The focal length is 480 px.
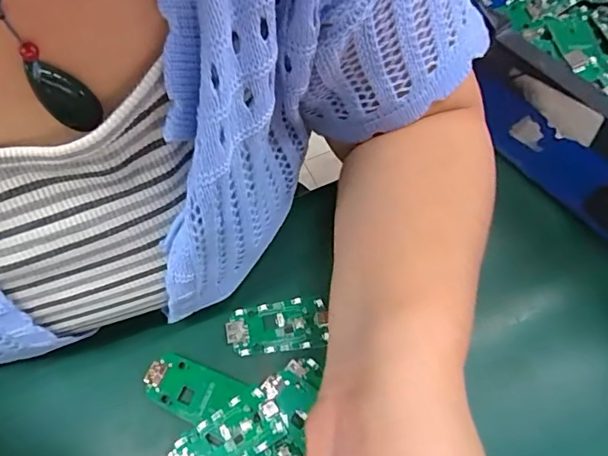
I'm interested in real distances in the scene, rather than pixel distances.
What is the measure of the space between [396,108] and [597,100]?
121mm

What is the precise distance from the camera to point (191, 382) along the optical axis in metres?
0.278

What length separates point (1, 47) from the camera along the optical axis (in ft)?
0.458

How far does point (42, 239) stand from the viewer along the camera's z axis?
19.1 cm

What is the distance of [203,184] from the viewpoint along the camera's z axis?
186 millimetres

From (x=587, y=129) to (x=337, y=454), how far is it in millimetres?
245

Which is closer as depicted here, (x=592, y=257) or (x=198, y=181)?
(x=198, y=181)

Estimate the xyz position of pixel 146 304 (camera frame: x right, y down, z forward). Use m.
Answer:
(-0.082, 0.039, 0.241)

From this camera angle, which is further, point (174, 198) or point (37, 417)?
point (37, 417)

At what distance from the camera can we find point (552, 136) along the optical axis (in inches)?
12.49

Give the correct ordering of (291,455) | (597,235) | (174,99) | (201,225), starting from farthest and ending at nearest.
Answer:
(597,235) > (291,455) > (201,225) > (174,99)

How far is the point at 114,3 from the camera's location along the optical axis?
15.0cm

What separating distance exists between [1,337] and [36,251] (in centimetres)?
5.5

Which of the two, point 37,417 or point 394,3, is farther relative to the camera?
point 37,417

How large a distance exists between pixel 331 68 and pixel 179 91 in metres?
0.077

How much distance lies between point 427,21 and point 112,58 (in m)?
0.139

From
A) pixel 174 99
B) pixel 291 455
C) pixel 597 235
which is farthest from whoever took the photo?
pixel 597 235

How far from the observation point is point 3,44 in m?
0.139

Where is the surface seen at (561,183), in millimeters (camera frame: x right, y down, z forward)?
(163, -29, 332)

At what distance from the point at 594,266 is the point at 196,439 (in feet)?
0.886

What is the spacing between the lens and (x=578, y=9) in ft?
1.293

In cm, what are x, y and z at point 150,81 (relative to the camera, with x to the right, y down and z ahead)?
(-5.5, -5.2, 16.7)

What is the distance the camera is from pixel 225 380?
279mm
